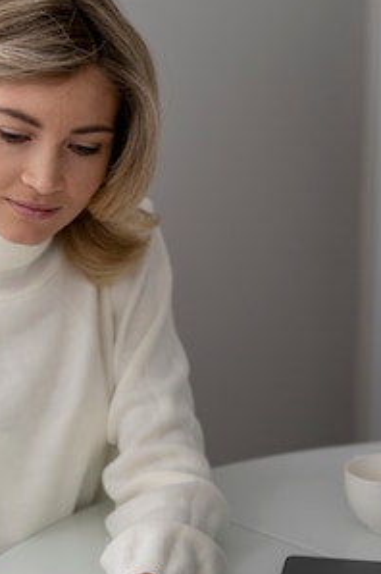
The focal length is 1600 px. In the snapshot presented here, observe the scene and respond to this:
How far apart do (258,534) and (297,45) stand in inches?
44.9

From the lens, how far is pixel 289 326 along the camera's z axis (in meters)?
2.77

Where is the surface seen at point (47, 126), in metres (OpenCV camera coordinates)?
(-0.14, -0.15, 1.53)

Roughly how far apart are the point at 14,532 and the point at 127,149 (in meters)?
0.43

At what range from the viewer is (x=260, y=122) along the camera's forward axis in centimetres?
261

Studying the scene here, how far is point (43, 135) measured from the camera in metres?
1.54

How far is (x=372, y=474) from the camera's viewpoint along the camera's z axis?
178cm

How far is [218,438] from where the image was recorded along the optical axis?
2.70 metres

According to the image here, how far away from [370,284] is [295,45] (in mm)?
464

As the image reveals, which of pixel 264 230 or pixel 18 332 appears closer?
pixel 18 332

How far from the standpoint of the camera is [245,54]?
8.38ft

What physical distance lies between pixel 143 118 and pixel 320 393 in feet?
4.33

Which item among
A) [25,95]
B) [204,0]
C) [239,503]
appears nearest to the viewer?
[25,95]

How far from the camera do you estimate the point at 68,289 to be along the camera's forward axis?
5.67ft

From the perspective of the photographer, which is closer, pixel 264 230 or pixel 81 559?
pixel 81 559

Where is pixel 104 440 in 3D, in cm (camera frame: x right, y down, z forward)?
(-10, 17, 178)

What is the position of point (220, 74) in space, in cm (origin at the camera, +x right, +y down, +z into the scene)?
(5, -33, 253)

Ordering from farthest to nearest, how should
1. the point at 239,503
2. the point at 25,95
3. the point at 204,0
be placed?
the point at 204,0 > the point at 239,503 > the point at 25,95

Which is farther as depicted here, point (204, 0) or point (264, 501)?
point (204, 0)

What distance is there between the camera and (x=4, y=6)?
1.54 meters

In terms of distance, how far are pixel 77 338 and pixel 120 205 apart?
0.15 m

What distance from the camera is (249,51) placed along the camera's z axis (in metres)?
2.56

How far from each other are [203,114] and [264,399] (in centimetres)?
53
